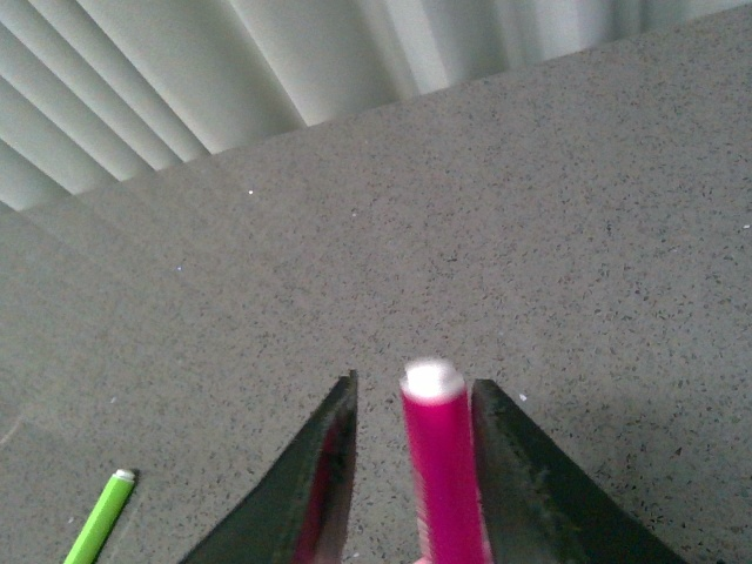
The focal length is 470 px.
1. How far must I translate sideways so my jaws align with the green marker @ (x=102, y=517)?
Left by 177 mm
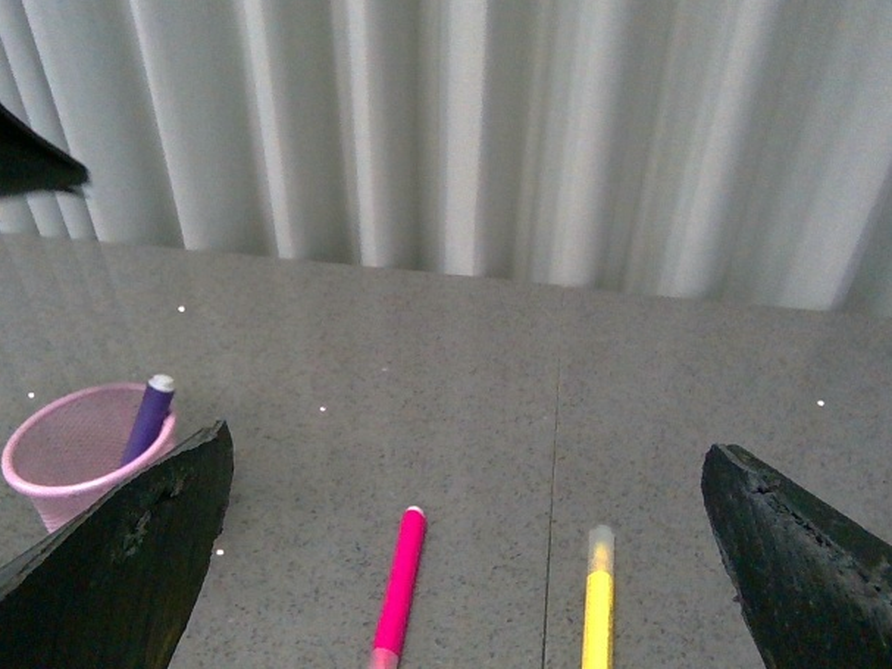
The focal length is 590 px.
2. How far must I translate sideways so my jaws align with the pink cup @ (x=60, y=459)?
Left by 224 mm
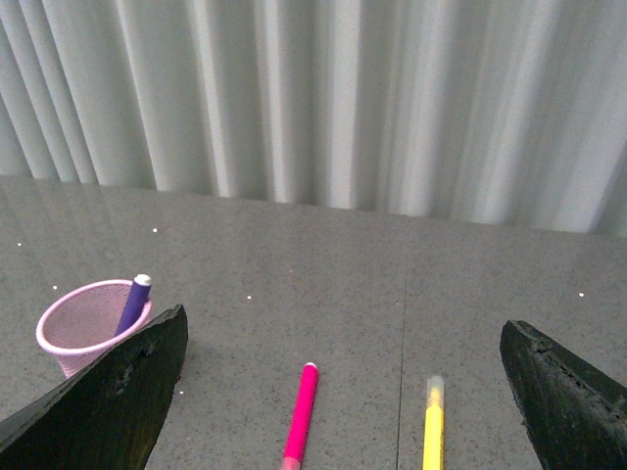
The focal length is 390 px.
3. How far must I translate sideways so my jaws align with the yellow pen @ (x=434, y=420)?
Right by 93 mm
